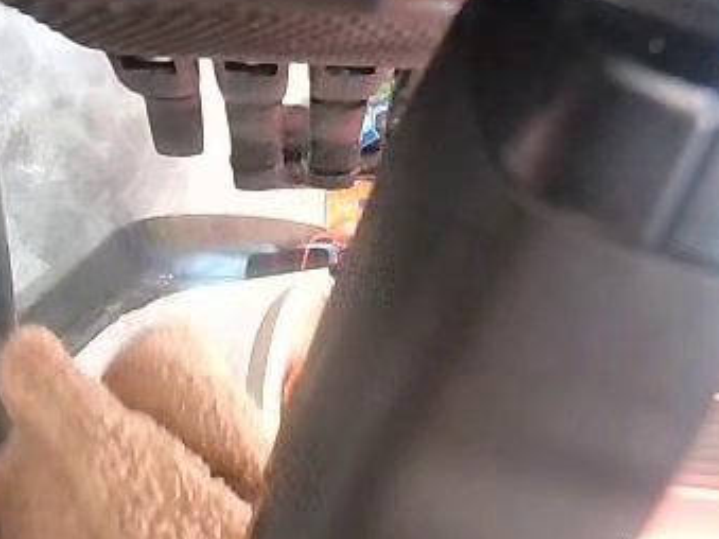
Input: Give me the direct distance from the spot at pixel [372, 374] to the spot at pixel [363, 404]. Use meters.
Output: 0.004 m
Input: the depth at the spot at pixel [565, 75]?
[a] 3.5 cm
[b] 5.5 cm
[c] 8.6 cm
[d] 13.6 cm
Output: [b]
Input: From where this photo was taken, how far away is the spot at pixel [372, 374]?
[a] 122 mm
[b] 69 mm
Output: [b]
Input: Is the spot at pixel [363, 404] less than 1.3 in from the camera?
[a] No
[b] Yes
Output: [a]
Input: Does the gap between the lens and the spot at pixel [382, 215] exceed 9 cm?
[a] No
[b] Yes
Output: [a]
